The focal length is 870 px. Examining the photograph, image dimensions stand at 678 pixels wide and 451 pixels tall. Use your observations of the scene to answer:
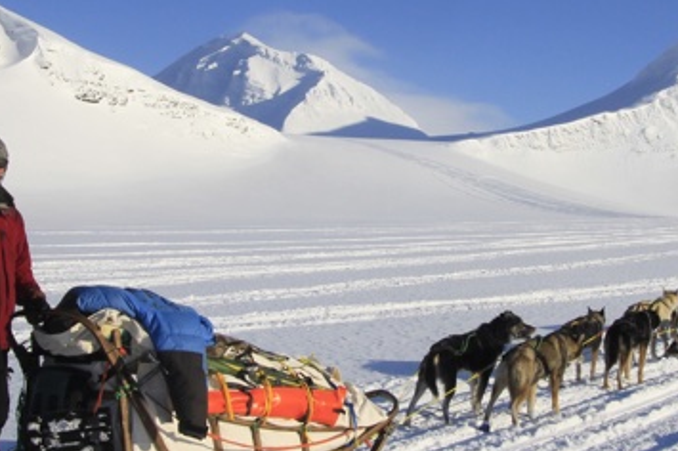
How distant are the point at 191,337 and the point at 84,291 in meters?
0.56

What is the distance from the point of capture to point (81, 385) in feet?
14.2

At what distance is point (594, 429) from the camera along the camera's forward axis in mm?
6604

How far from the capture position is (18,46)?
53397 mm

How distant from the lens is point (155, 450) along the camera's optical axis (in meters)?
4.40

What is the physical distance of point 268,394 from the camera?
16.0 feet

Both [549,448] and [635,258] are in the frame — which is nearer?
[549,448]

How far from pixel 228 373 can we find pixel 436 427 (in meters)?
2.42

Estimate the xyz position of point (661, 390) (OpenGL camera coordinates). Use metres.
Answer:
(2.94, -1.50, -7.85)

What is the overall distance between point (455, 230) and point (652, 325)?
22128 mm

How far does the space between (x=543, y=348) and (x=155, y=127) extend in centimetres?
4930

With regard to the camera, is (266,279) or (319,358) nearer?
(319,358)

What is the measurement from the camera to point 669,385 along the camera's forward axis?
810 cm

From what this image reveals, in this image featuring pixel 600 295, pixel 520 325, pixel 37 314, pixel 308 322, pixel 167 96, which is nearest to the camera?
pixel 37 314

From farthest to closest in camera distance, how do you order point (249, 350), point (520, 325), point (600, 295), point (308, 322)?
1. point (600, 295)
2. point (308, 322)
3. point (520, 325)
4. point (249, 350)

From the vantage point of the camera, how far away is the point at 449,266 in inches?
737

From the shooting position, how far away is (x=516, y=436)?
637 centimetres

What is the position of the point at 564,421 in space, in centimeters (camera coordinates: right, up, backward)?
(175, -151, -676)

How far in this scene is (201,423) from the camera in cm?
433

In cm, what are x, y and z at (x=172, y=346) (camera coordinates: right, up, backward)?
(-79, -57, -430)

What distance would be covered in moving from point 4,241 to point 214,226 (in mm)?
25142

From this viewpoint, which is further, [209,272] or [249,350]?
[209,272]

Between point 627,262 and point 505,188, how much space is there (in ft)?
107
